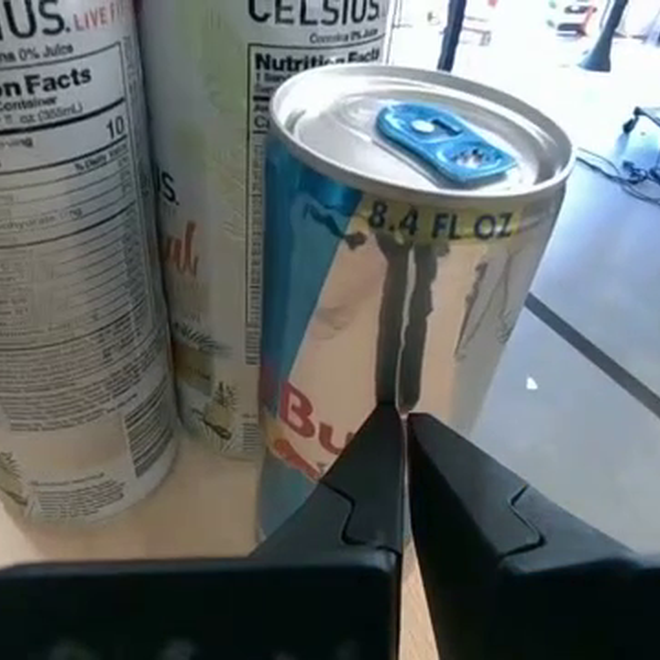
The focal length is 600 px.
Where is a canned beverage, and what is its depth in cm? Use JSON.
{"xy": [417, 165], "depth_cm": 9.2}
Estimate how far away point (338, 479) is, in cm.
7.6
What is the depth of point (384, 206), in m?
0.09
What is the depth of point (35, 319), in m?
0.12
